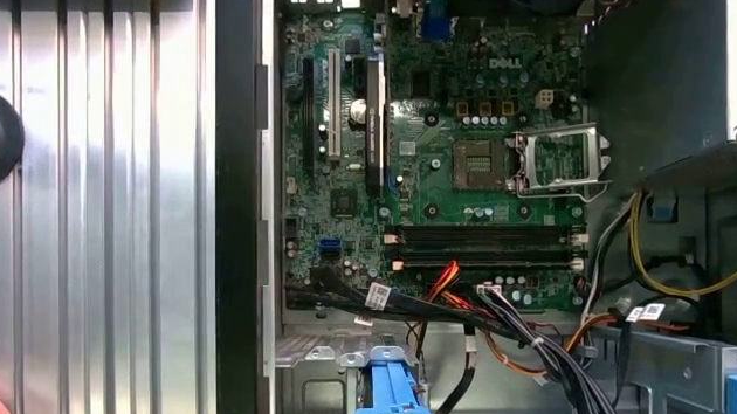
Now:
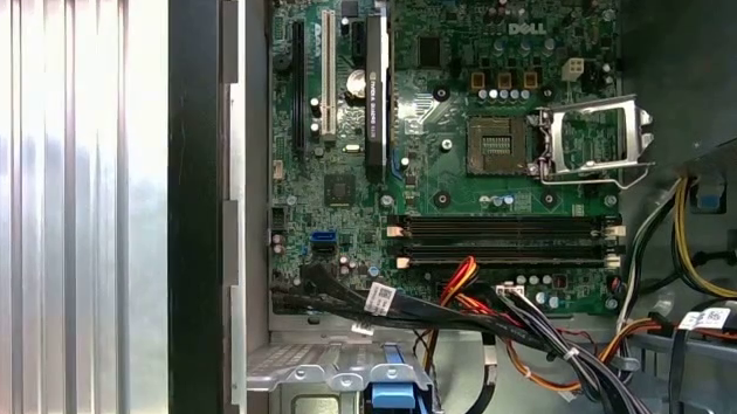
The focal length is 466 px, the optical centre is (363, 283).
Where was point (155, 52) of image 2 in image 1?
[183, 82]
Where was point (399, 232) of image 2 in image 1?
[394, 239]
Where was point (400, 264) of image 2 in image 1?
[395, 267]
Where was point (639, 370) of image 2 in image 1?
[599, 357]
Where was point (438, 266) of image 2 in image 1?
[427, 268]
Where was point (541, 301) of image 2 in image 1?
[516, 298]
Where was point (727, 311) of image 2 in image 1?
[662, 306]
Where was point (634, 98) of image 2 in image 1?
[595, 126]
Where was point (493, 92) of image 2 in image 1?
[475, 119]
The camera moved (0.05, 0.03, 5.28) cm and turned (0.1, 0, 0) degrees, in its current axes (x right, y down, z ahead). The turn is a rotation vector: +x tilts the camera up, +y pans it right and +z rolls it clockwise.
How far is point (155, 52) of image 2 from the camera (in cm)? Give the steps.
Match in image 1: (183, 82)
Lens distortion: small
Corrected for the turn = (183, 82) rotated by (-0.1, 0, 0) degrees = (183, 83)
Shift in y = 83 - 52 = 31 px
Pixels from centre = 83 - 283 = -200 px
Depth = (focal length * move down - pixels from centre * move ahead) / shift = (466 * 0.03 - (-200) * 5.28) / 31 = (13.98 - (-1056)) / 31 = 1069.98 / 31 = 34.5 cm
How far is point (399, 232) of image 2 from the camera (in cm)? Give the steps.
Match in image 1: (394, 239)
Lens distortion: small
Corrected for the turn = (394, 239) rotated by (-0.1, 0, 0) degrees = (394, 240)
Shift in y = 240 - 232 = 8 px, too small to triangulate
Depth by eye ~ 30.8 cm
